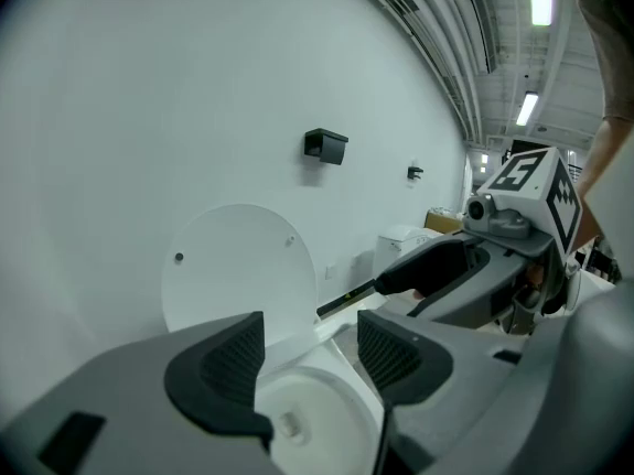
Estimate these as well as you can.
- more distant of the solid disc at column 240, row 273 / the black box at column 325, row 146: the black box
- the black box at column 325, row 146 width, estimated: 18.6 cm
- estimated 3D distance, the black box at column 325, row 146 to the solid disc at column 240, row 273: 57.9 cm
